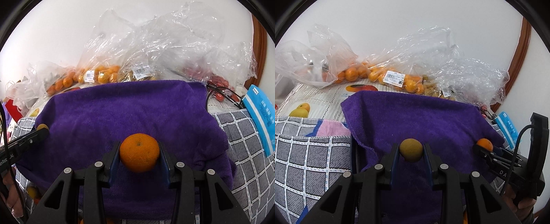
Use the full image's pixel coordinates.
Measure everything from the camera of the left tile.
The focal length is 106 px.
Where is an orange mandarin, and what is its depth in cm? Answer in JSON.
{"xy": [139, 152], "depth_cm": 9.1}
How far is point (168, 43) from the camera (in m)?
0.176
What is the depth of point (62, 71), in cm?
27.0
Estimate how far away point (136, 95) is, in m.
0.207
